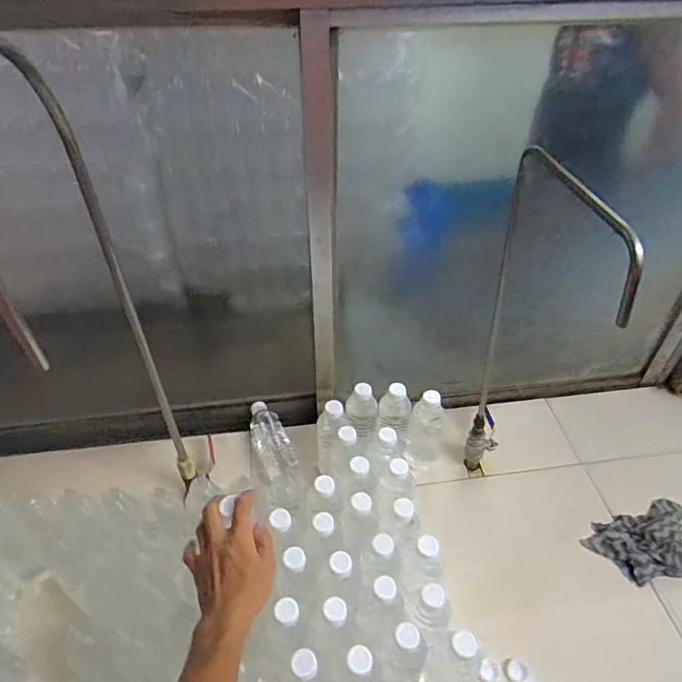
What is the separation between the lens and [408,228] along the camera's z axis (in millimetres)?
2319

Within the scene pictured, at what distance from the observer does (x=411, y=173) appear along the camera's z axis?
7.278 feet

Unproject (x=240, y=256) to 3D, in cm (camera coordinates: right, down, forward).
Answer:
(-44.7, -37.4, 227.4)

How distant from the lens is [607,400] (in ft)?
3.450

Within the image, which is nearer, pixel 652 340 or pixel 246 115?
pixel 652 340

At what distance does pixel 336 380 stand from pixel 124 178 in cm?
159.3

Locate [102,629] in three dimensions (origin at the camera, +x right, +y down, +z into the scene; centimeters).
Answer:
(-27.2, 33.0, 58.5)

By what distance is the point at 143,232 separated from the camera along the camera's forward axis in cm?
215.9

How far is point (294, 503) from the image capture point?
2.314ft

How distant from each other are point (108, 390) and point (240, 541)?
0.639m

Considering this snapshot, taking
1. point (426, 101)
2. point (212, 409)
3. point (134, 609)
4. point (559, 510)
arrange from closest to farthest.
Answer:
point (134, 609)
point (559, 510)
point (212, 409)
point (426, 101)

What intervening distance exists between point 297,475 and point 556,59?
1786 mm

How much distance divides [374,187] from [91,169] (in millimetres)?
1157

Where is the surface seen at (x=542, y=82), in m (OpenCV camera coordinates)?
(0.755, -0.966, 1.919)

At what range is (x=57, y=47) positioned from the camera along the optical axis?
5.880 feet

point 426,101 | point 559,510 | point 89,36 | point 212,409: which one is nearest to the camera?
point 559,510

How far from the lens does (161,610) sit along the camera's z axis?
1.965 ft

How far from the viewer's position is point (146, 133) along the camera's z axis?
1.997 metres

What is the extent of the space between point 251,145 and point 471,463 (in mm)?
1667

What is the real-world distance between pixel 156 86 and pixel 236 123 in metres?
0.314

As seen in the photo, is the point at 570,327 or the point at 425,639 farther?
the point at 570,327

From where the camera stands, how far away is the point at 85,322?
1050mm
